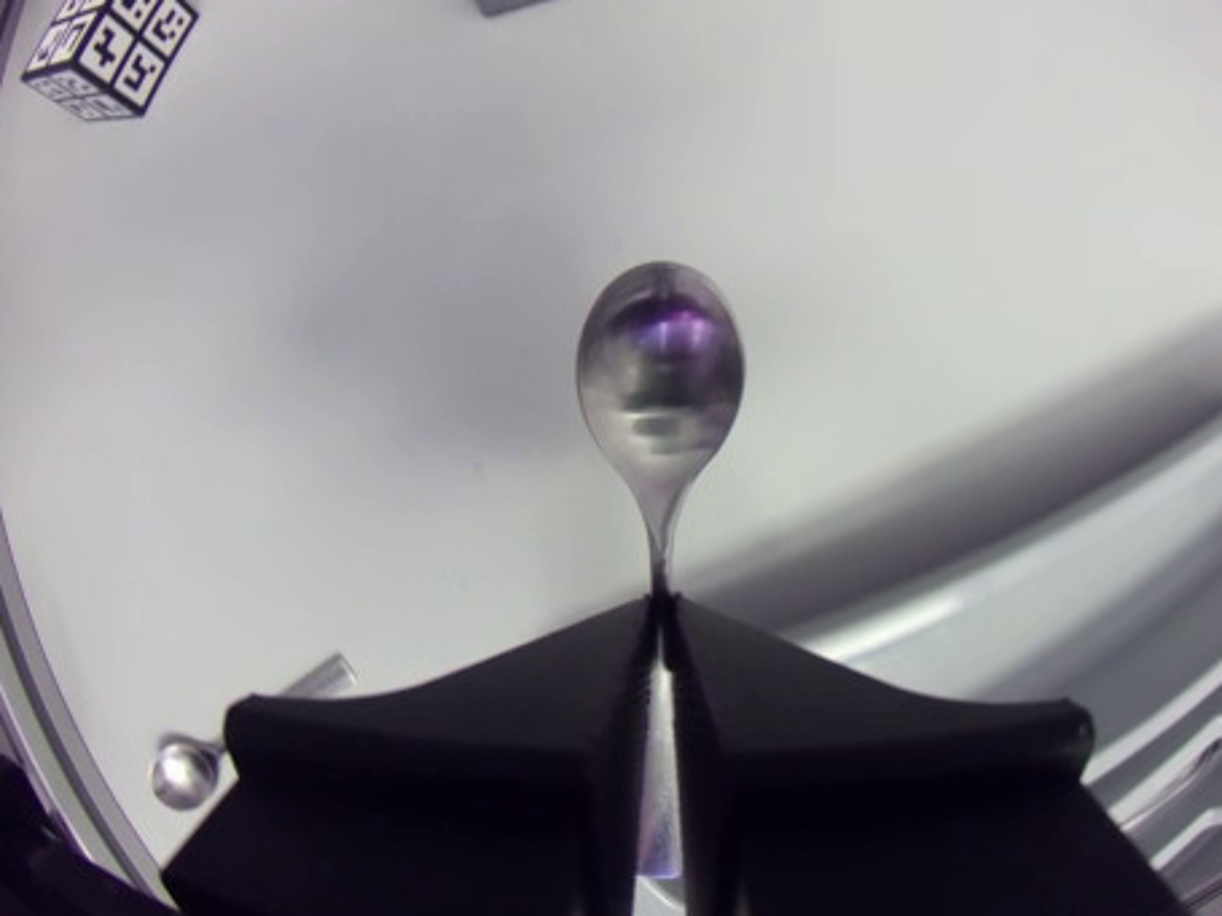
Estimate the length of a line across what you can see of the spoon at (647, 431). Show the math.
Actual span: about 2.2 cm
Edge pixels: (592, 431), (729, 431)
Span in the image = 729 - 592 = 137 px
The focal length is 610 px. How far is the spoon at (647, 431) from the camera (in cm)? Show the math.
Depth = focal length * actual span / span in the image = 610 * 2.2 / 137 = 9.8 cm
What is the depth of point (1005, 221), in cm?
19.2
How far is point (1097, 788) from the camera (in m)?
0.18
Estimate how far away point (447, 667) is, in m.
0.18
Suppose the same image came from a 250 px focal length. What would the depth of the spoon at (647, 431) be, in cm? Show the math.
Depth = focal length * actual span / span in the image = 250 * 2.2 / 137 = 4.0 cm
